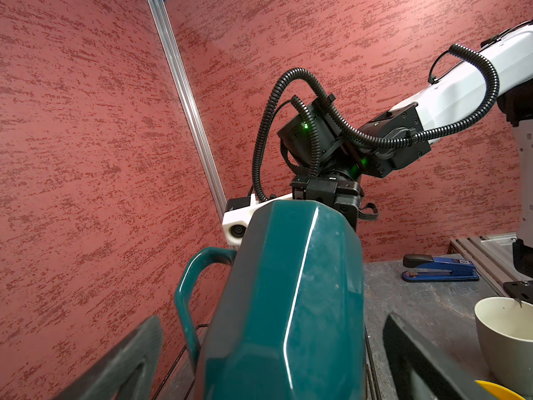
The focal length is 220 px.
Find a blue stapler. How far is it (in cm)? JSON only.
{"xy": [457, 270], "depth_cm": 53.9}
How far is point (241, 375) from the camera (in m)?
0.078
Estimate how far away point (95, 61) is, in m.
0.503
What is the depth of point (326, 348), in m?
0.085
